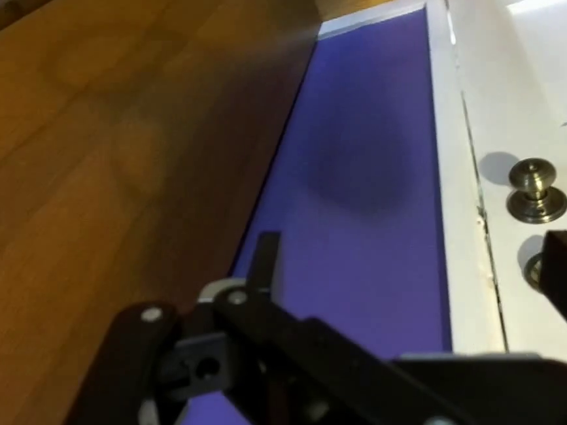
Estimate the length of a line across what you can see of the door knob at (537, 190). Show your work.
Physical size ~ 7.8 cm
Endpoints: (537, 158), (537, 223)
Size in the image = 223 - 158 = 65 px
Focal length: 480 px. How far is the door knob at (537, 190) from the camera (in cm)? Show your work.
Depth = focal length * physical size / size in the image = 480 * 7.8 / 65 = 57.6 cm
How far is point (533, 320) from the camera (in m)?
0.489
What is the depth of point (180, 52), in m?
0.664
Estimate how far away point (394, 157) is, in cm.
76.3
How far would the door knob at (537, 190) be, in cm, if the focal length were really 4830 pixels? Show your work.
Depth = focal length * physical size / size in the image = 4830 * 7.8 / 65 = 579.6 cm
